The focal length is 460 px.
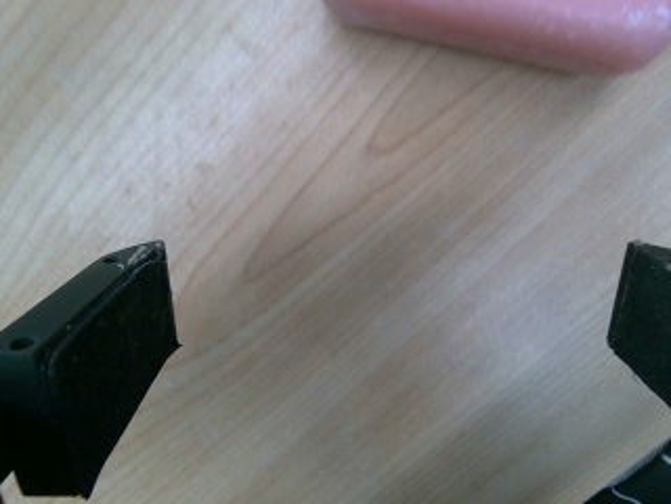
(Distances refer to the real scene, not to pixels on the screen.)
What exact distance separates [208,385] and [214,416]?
1.1 cm

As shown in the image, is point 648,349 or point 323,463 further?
point 323,463

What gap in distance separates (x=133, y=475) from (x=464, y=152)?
0.148 m

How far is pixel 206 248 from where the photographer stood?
0.439 feet

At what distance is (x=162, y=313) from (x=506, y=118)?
98 millimetres

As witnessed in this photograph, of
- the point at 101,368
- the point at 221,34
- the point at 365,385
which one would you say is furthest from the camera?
the point at 365,385

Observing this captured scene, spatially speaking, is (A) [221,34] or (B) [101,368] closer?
(B) [101,368]

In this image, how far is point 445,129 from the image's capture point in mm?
123

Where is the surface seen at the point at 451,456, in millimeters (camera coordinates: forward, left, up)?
(145, -37, -66)

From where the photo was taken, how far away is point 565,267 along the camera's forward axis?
5.07 inches

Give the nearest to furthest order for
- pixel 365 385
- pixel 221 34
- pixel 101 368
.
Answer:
pixel 101 368, pixel 221 34, pixel 365 385

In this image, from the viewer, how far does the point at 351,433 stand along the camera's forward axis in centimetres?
14.5

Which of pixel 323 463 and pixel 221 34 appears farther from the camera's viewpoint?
pixel 323 463

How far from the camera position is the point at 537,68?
0.118m

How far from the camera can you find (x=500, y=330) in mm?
134

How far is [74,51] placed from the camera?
124 millimetres

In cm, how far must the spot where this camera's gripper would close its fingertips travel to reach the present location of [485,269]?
3.6

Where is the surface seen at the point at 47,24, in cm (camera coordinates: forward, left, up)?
(12.2, 7.7, 6.1)

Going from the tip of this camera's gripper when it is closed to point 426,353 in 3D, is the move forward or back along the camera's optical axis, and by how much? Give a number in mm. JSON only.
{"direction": "forward", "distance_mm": 24}

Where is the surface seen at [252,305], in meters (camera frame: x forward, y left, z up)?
(0.137, 0.025, -0.016)

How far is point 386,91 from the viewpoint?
12.2 centimetres

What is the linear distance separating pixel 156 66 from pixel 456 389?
12.7 cm

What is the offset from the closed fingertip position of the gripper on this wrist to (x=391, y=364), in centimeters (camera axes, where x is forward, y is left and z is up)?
(2.5, -0.5, -2.7)

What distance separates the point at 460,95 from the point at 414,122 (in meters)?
0.014

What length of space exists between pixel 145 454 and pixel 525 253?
5.37 inches

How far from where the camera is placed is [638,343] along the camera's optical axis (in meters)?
0.081

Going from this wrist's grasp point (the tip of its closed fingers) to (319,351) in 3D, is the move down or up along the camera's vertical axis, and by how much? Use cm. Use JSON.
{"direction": "down", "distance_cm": 2.3}
